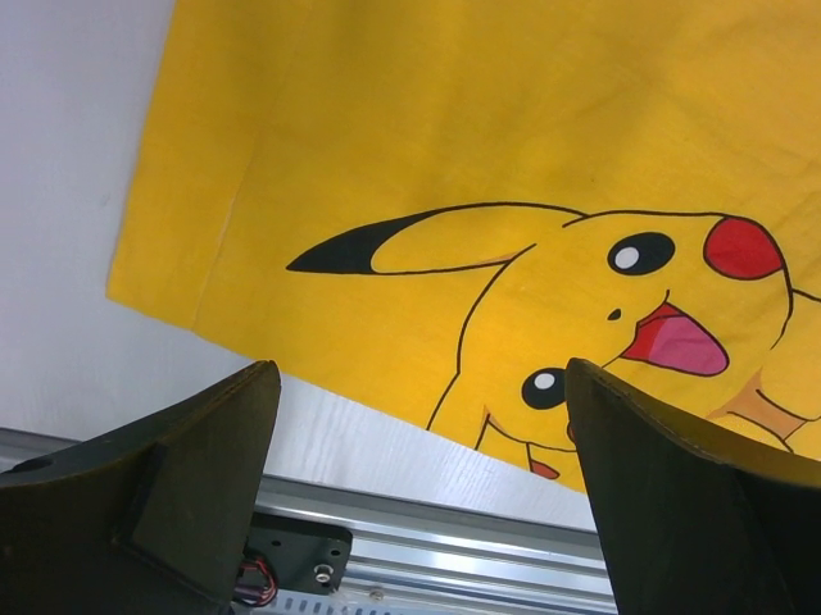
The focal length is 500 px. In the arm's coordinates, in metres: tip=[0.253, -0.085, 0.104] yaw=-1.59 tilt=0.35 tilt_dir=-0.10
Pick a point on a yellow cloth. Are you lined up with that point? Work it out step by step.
Yellow cloth: at (309, 122)
Spot straight below the gripper: (416, 252)
Gap right in the picture ≈ -0.041 m
Gap up in the picture ≈ 0.058 m
Picture right, in the arm's axes = (cos(yaw), sin(yaw)) = (cos(-1.59), sin(-1.59)) = (-0.019, -1.000)
Picture up, in the arm's axes = (-sin(yaw), cos(yaw)) = (1.000, -0.019)
Move = gap right * picture right + gap up * picture up = -0.041 * (-0.019, -1.000) + 0.058 * (1.000, -0.019) = (0.059, 0.040) m
New position = tip + move = (0.253, -0.085) + (0.059, 0.040) = (0.312, -0.045) m
Length of the move = sqrt(0.059^2 + 0.040^2) = 0.071 m
Lined up (within 0.02 m)? 0.071 >= 0.02, so no
